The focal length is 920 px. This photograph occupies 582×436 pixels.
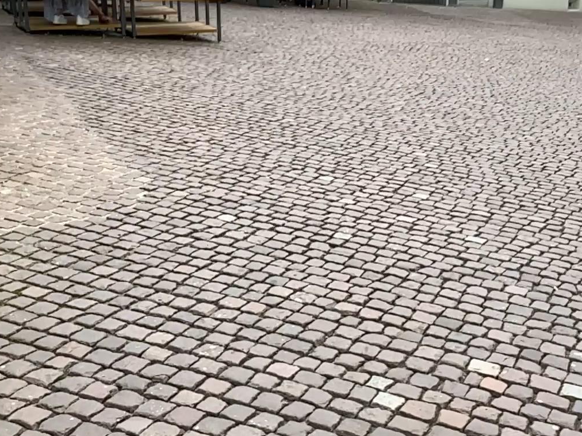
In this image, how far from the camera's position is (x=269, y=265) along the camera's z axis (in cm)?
428

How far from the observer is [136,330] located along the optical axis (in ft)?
11.7

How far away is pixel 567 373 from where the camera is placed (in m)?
3.45

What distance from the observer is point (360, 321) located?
3.75m

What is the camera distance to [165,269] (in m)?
4.21

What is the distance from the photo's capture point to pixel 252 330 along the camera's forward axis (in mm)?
3624

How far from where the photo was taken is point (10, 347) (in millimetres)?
3345

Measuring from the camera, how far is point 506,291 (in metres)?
4.19

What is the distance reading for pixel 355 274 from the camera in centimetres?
423
